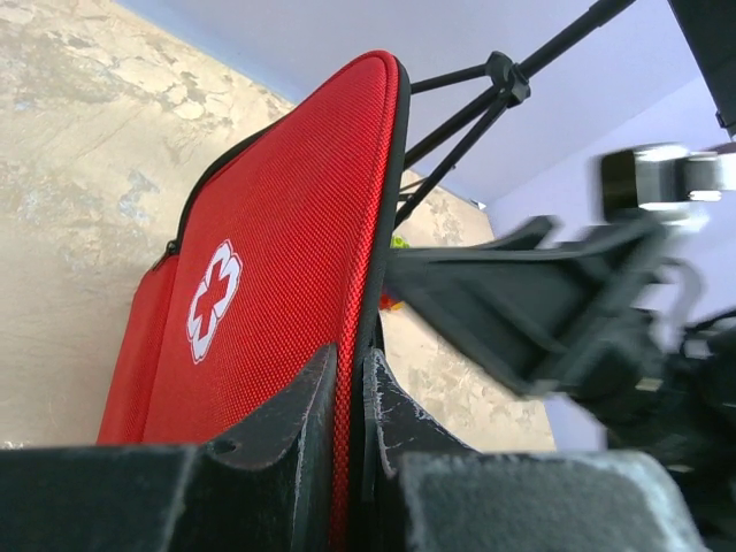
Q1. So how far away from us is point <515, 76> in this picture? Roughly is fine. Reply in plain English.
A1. From the viewpoint of this photo, point <515, 76> is 46 cm away.

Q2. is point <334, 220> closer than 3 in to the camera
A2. no

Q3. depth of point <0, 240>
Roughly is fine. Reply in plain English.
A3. The camera sees point <0, 240> at a depth of 34 cm.

